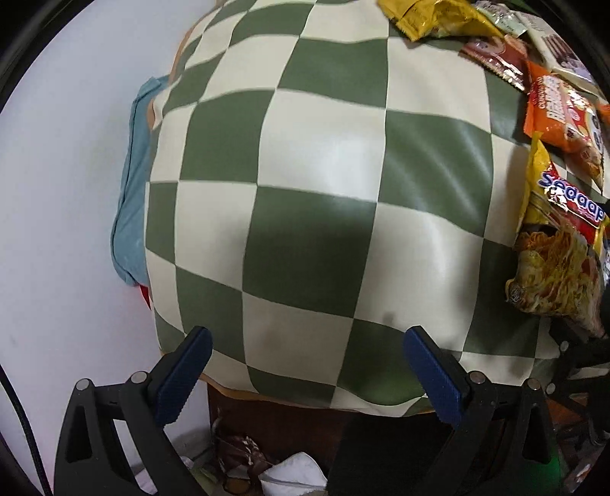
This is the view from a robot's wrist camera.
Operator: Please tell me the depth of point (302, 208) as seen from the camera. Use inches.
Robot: Close to 5.1in.
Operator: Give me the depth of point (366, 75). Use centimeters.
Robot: Close to 11.2cm.
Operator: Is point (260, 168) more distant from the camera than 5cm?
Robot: Yes
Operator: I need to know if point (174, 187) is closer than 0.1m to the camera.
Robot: No
